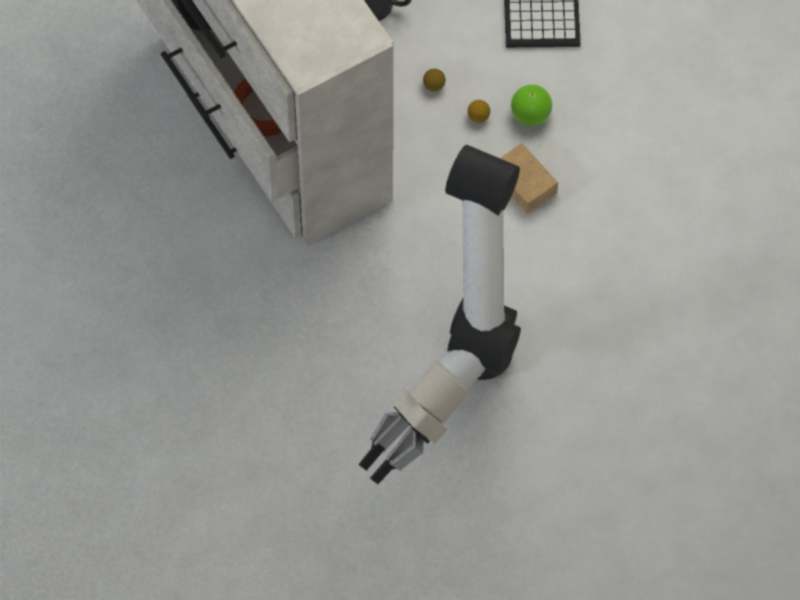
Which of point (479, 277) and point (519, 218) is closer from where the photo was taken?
point (479, 277)

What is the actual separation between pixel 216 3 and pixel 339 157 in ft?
1.075

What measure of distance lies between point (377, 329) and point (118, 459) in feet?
1.583

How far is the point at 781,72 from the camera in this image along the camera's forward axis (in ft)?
17.695

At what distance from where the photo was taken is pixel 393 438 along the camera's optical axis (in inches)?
183.47

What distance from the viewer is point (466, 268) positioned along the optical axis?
15.015ft

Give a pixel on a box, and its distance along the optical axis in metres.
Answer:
[530, 179], 5.254 metres

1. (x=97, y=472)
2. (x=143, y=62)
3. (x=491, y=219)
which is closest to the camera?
(x=491, y=219)

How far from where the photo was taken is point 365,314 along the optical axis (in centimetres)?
518.2

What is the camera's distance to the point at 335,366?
513.8cm

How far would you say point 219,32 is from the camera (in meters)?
5.000

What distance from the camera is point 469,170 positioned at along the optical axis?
4516 millimetres

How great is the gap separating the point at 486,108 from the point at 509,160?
0.361 feet

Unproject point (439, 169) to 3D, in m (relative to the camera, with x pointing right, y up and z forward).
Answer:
(0.067, 0.223, 5.306)

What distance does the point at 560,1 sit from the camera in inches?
214.18

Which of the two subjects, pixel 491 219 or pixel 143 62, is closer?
pixel 491 219

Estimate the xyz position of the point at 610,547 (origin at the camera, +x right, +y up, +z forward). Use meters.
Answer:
(0.338, -0.397, 4.995)

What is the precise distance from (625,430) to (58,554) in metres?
0.942
